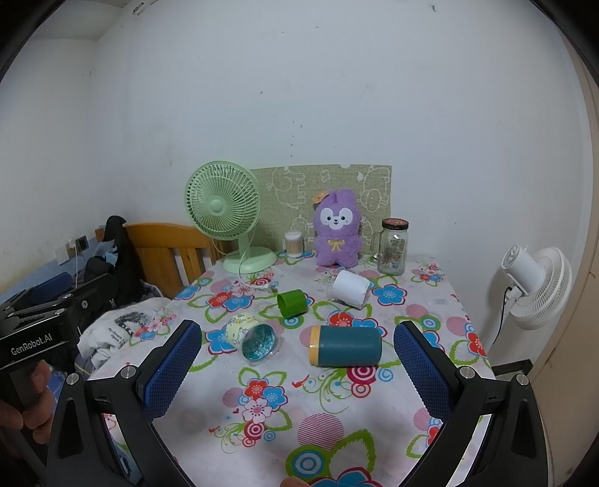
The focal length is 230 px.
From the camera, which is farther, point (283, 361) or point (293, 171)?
point (293, 171)

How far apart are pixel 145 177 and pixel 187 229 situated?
35.0 cm

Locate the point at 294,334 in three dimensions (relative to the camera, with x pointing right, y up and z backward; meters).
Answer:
(-0.006, -0.145, -0.417)

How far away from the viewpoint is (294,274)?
2.101ft

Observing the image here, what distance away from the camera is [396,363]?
32.1cm

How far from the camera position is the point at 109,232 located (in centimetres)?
86.8

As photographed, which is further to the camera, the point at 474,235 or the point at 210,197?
the point at 474,235

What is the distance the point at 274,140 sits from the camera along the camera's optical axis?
2.152 feet

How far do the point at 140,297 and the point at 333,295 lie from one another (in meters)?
0.946

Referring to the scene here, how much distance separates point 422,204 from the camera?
62.5cm

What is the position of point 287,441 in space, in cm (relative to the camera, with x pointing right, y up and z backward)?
(-1.4, -23.1, -22.0)

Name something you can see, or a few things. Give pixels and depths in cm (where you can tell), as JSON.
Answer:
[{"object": "white floor fan", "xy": [535, 277]}, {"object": "floral tablecloth", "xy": [337, 423], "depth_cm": 24.1}, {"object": "white cup", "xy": [350, 288], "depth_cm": 45.7}, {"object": "glass jar mug", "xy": [393, 247]}, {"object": "purple plush toy", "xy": [337, 232], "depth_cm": 62.6}, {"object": "green cup", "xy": [292, 304], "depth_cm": 44.6}]

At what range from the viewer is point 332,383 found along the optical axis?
30.4cm

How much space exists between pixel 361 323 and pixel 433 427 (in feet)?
0.819

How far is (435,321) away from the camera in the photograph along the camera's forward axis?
39.5 centimetres

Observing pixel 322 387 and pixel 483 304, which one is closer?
pixel 322 387

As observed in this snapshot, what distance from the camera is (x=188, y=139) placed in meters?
0.708

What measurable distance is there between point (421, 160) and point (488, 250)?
40.3 cm
